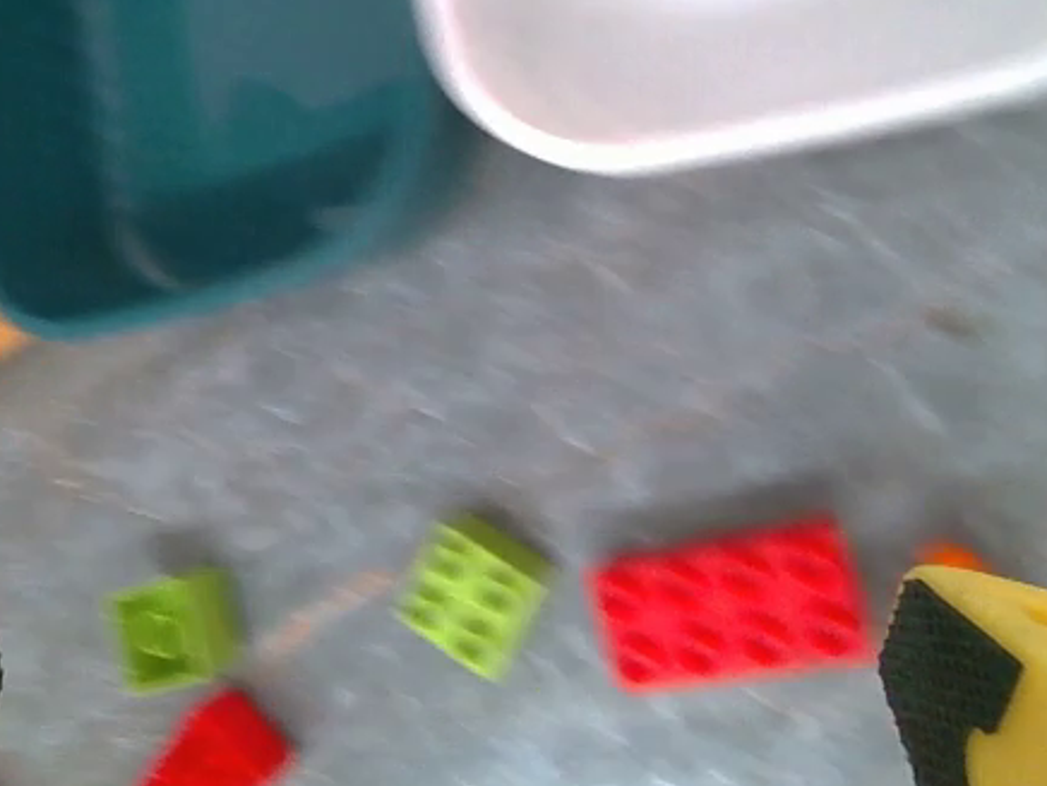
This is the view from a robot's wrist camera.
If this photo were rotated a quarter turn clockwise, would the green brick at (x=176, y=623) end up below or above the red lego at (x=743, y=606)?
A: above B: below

A

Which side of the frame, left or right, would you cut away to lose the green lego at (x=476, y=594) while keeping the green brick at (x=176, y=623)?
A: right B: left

A

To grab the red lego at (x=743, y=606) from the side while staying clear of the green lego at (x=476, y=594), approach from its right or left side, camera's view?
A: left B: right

B

